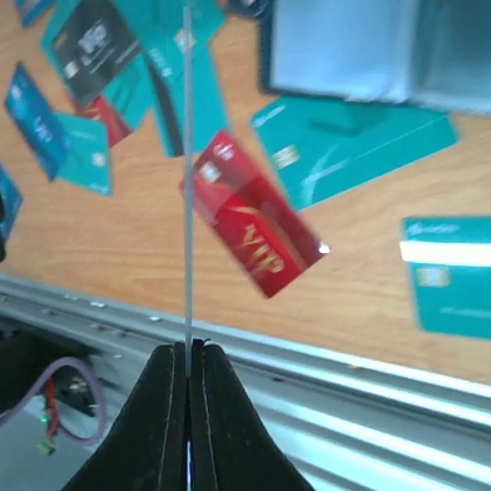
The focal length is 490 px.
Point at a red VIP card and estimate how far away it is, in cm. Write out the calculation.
Position in the image: (236, 201)
Edges: (198, 157), (299, 274)
Size in the image = sqrt((299 - 198)^2 + (274 - 157)^2) = 155 px
Physical size: about 8.5 cm
Depth = focal length * physical size / size in the image = 490 * 8.5 / 155 = 26.9 cm
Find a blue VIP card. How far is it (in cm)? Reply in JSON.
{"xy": [28, 107], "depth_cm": 39.2}
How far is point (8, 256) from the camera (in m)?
0.50
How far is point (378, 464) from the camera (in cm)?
25.4
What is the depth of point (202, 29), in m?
0.25
